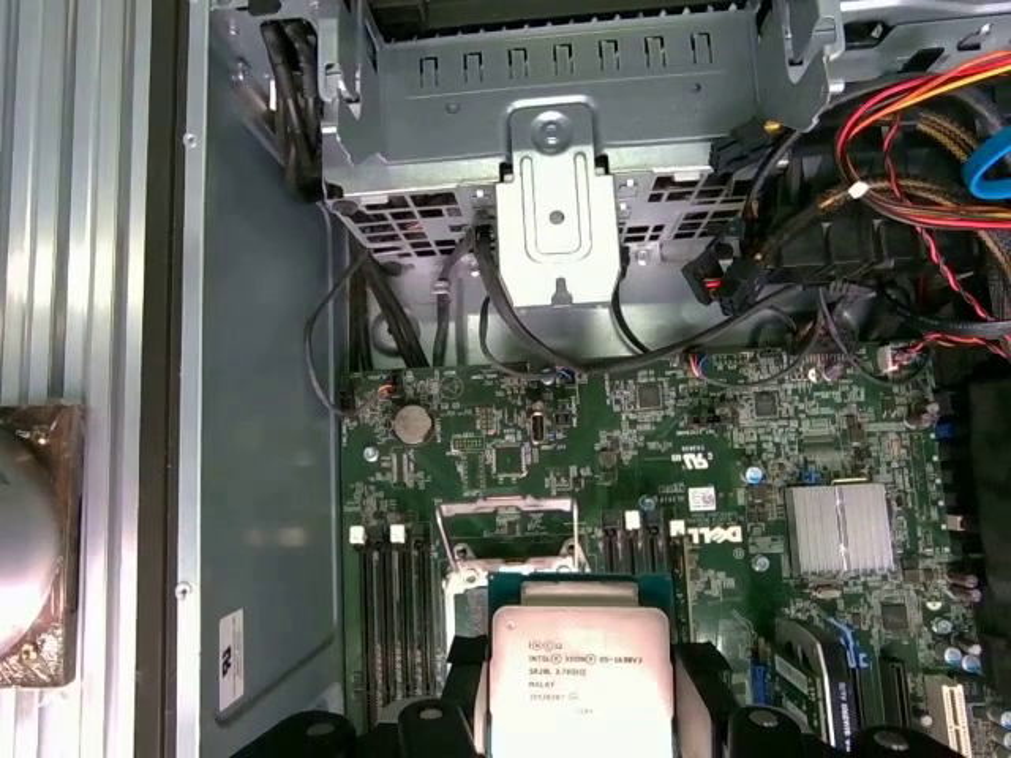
(1) Would cropping away the left half of the photo leave the finned heatsink in it?
Solution: yes
(2) If you cropped inward from the left edge of this photo, which would be cut off first, the finned heatsink or the cpu?
Solution: the cpu
(3) If this photo were printed on thin paper and viewed from the printed side, on which side would the green motherboard at pixel (759,460) be: left or right?
Solution: right
(4) If the photo were rotated a quarter turn clockwise, would the green motherboard at pixel (759,460) end up nearer the bottom or top?
Solution: bottom
